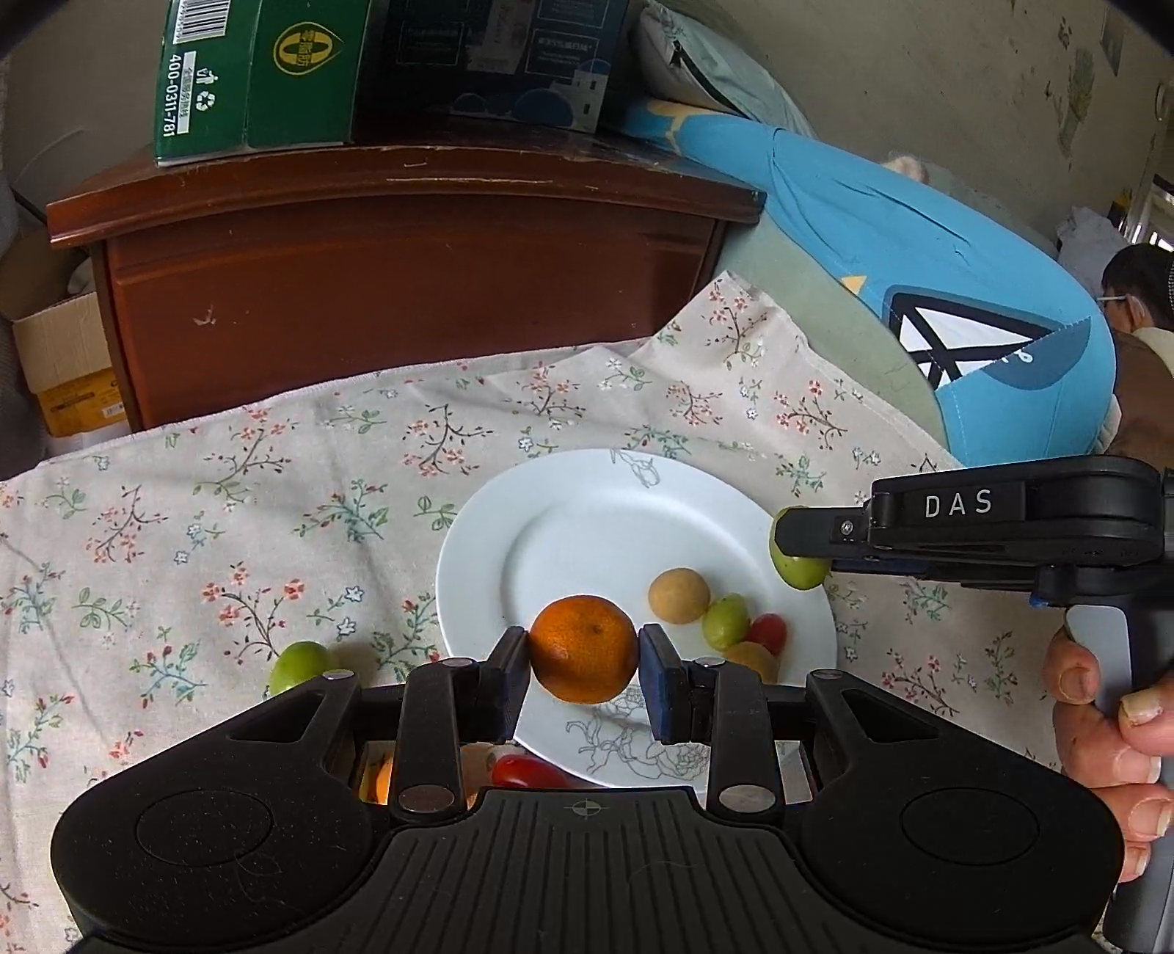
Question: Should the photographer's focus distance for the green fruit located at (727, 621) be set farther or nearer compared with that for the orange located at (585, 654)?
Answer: Farther

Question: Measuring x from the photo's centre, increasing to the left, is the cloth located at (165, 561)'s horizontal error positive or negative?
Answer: Positive

